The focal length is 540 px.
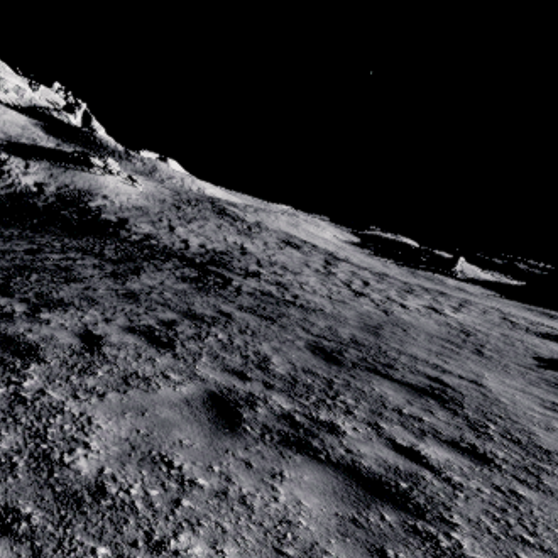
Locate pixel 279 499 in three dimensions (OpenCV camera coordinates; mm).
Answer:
(-9, 1573, 4108)

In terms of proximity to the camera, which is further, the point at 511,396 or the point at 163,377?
the point at 511,396

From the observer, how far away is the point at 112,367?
6094mm

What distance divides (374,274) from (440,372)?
77.8 feet

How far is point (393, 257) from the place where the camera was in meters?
61.5

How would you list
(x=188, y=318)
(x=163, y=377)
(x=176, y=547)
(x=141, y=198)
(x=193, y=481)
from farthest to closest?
(x=141, y=198) → (x=188, y=318) → (x=163, y=377) → (x=193, y=481) → (x=176, y=547)

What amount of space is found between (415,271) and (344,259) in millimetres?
18994

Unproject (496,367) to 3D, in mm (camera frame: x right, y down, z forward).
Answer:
(4766, 1894, 12580)

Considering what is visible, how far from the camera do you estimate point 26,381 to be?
5.09 m

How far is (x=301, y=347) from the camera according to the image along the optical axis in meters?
9.60

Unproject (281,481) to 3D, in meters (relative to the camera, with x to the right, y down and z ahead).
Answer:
(0.00, 1.55, 4.41)

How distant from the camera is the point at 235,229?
3755cm

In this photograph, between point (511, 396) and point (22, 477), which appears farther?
point (511, 396)

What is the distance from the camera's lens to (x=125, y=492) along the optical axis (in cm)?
367

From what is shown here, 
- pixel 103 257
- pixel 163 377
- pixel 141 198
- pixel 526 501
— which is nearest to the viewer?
pixel 526 501

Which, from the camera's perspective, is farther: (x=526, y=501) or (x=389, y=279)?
(x=389, y=279)

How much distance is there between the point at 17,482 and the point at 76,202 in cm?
3149

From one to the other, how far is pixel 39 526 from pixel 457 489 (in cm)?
355

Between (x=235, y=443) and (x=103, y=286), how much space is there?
6999 millimetres

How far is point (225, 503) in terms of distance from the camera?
387 cm

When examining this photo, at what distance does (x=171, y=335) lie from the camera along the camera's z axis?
27.0 ft

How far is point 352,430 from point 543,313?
43954mm

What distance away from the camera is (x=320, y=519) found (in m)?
3.96
